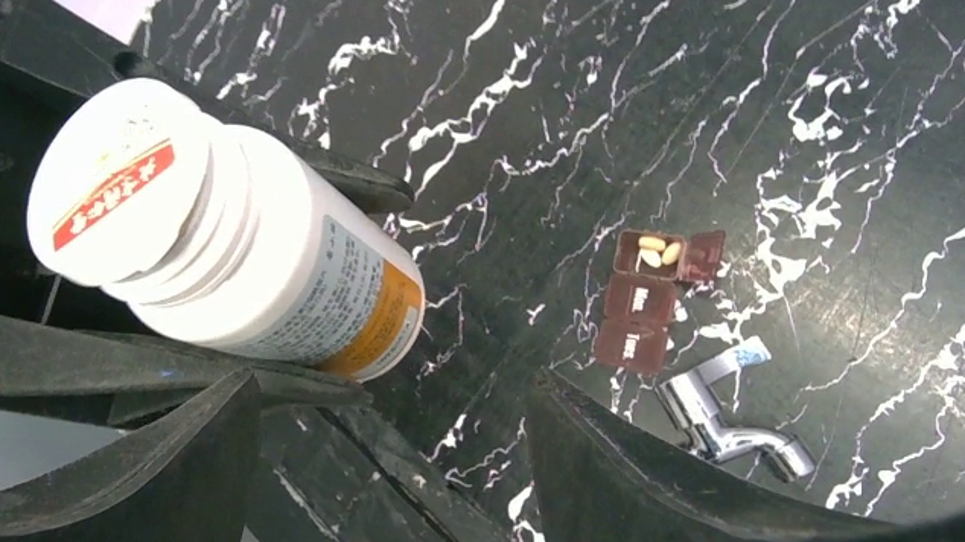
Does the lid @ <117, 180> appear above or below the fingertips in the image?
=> above
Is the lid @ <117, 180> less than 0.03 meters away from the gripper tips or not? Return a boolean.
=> false
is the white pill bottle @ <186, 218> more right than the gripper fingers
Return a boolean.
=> false
